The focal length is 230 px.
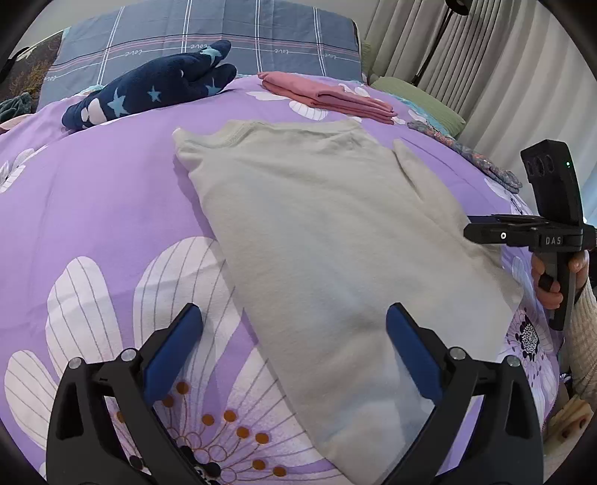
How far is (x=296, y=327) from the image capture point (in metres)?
0.10

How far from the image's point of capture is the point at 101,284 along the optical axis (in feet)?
0.29

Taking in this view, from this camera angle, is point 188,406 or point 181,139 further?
point 181,139

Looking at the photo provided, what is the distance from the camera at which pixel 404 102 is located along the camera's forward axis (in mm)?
751

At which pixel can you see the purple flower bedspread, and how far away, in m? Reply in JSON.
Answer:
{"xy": [112, 208], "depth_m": 0.121}

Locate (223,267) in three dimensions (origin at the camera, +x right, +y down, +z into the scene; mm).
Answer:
(-38, 13, 115)

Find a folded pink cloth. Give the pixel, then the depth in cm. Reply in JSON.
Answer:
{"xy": [328, 97], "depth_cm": 30.0}

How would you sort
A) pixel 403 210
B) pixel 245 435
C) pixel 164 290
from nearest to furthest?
pixel 245 435 → pixel 164 290 → pixel 403 210

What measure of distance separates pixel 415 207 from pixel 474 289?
0.09m

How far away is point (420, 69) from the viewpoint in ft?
2.94

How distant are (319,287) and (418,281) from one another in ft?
0.24

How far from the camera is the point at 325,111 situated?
0.29m

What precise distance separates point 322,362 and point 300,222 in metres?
0.09

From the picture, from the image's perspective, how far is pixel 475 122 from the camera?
77.5cm

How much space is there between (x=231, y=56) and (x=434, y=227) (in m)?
0.93

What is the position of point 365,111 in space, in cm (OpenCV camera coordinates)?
(12.0, -22.7, 34.3)

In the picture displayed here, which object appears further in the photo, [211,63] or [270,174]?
[211,63]

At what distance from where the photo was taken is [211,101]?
0.26m

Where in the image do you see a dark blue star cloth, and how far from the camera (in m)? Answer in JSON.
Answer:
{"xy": [149, 88], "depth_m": 0.221}

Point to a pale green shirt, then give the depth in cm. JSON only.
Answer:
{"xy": [328, 238], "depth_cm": 14.3}

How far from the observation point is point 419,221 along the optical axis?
0.18 metres
